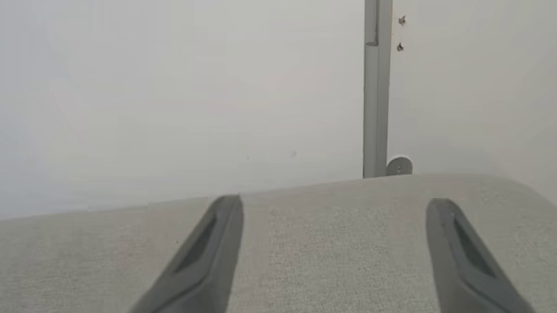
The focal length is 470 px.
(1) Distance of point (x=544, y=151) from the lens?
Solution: Approximately 73.2 cm.
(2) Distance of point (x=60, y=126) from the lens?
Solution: Approximately 59.2 cm.
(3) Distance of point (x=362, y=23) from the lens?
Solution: Approximately 57.1 cm.
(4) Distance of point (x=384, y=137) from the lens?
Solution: Approximately 68.0 cm.
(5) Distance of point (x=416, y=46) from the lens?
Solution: Approximately 62.6 cm.
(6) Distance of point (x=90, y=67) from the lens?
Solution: Approximately 56.2 cm.
